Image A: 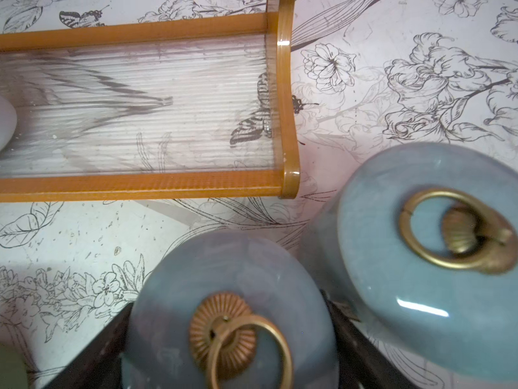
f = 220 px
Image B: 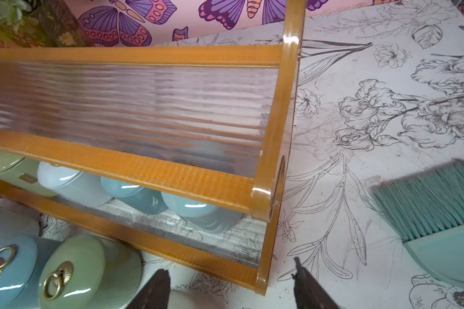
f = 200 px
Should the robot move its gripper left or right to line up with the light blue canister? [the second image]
left
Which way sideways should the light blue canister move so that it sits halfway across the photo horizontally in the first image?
left
